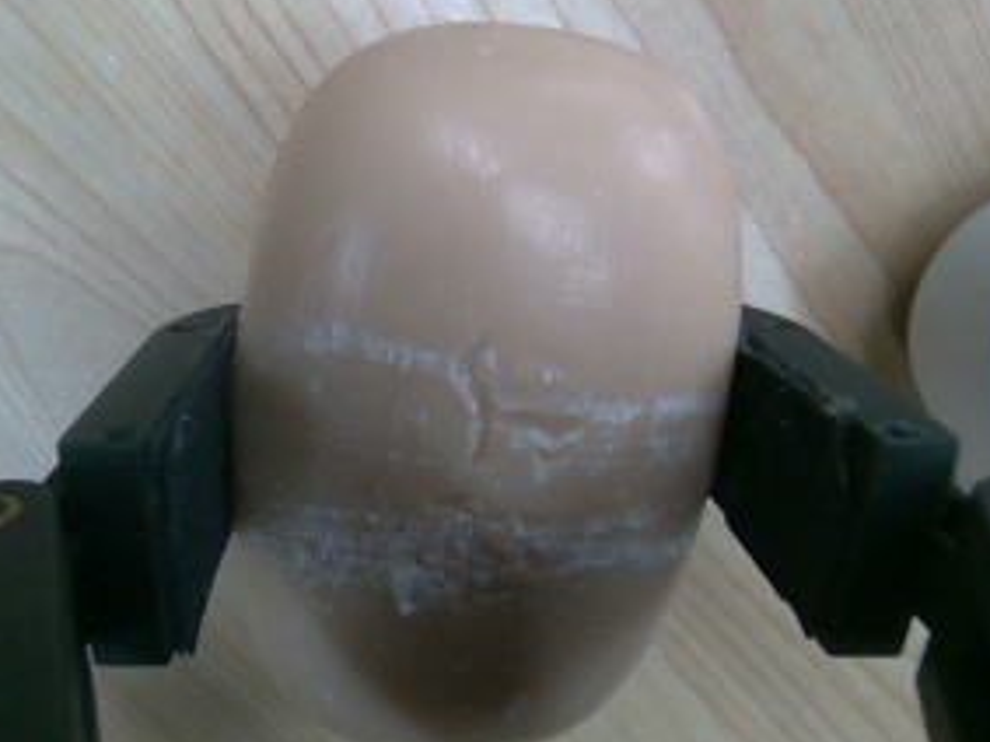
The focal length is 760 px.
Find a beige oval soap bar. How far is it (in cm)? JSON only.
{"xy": [491, 372], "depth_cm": 7.4}
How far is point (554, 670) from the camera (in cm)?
8.3
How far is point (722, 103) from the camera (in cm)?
12.2
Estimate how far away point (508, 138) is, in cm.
7.3
